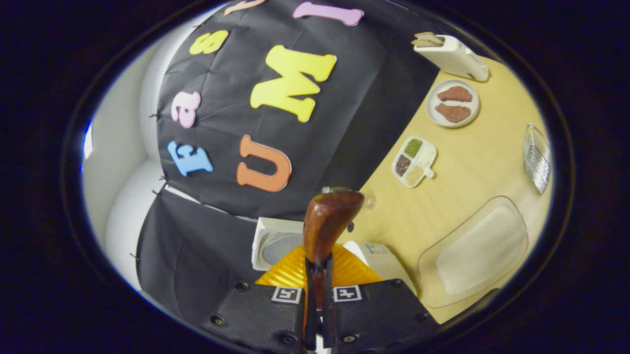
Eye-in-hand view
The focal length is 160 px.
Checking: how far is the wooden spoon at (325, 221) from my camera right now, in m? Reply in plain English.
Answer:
The z-distance from the camera to the wooden spoon at (325, 221) is 0.081 m.
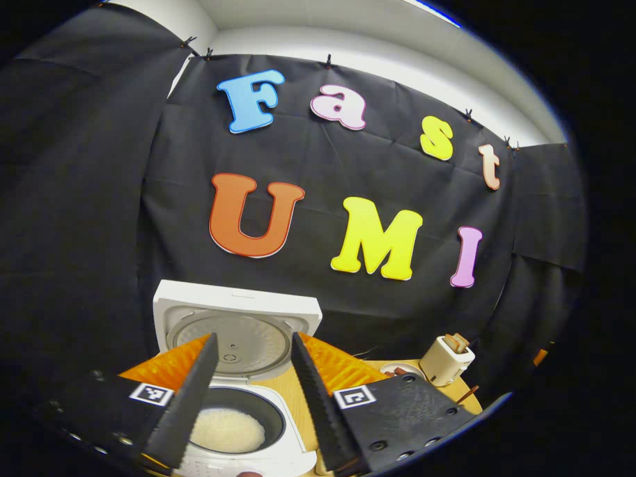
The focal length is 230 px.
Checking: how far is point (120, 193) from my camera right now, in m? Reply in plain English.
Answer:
The z-distance from the camera to point (120, 193) is 0.464 m.
